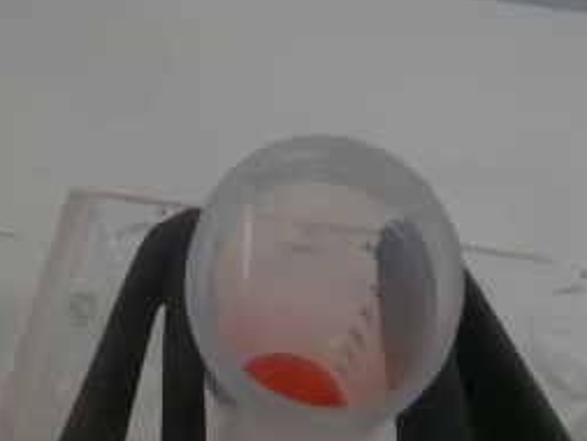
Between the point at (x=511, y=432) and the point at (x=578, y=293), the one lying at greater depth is the point at (x=578, y=293).
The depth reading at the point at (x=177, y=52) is 326 millimeters.
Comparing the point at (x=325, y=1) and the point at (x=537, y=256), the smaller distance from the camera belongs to the point at (x=537, y=256).
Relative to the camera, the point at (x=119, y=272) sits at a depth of 266 millimeters.
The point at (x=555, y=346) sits 265 millimeters from the camera.
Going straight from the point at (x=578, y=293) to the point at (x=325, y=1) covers 167 millimeters.
